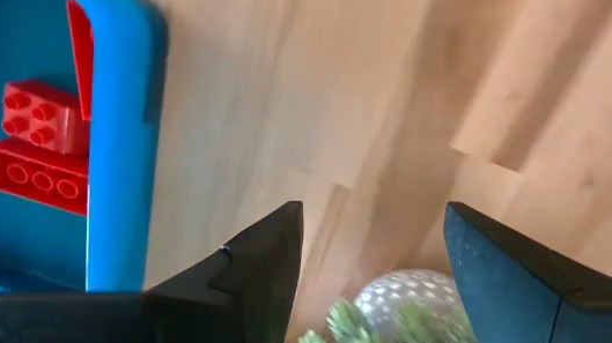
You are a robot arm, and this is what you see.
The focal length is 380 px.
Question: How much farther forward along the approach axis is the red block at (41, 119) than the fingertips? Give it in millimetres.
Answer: 112

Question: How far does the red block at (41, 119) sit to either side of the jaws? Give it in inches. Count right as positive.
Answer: -7.4

